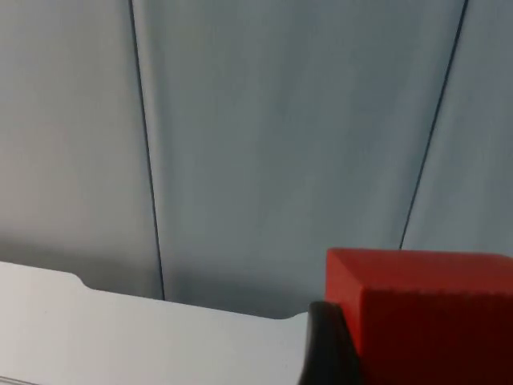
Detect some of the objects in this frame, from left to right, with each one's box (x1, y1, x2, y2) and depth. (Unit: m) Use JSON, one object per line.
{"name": "grey curtain", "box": [0, 0, 161, 298], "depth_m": 0.846}
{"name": "grey curtain", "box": [134, 0, 463, 316], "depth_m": 0.693}
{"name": "grey curtain", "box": [404, 0, 513, 255], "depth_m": 0.689}

